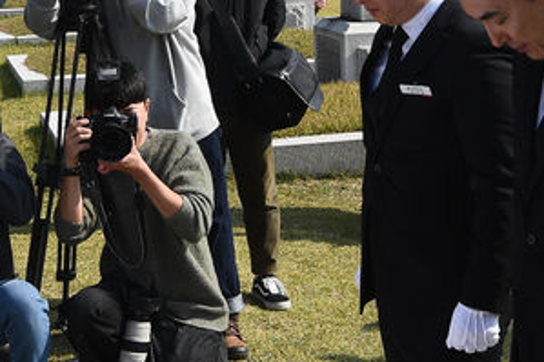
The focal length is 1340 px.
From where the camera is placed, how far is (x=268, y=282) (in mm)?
5584

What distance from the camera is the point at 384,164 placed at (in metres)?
2.86

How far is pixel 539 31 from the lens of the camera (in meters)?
2.29

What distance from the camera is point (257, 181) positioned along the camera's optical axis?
553cm

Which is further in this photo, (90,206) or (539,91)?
(90,206)

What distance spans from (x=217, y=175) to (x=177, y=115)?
353mm

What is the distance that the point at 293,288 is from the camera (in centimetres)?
585

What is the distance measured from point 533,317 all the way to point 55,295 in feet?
11.4

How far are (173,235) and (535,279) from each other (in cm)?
205

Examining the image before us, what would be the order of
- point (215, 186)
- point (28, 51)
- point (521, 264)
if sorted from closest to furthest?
1. point (521, 264)
2. point (215, 186)
3. point (28, 51)

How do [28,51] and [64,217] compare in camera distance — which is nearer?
[64,217]

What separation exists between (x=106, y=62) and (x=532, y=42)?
1985 mm

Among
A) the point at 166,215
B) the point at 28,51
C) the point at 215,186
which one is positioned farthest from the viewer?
the point at 28,51

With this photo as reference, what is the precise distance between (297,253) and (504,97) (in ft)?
12.4

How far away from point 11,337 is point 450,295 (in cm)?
178

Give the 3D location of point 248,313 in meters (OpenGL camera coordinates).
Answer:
(-0.10, -0.54, -5.49)

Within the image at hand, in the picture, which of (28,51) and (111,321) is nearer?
(111,321)

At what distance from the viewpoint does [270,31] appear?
5.64 m

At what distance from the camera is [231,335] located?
4968 millimetres

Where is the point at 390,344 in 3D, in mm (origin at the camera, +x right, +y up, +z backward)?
(256, -356, -2942)

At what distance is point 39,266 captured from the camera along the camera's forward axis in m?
4.45

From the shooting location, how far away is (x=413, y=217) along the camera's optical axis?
2812 mm

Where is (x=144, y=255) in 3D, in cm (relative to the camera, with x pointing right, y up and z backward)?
(-41, -24, -431)
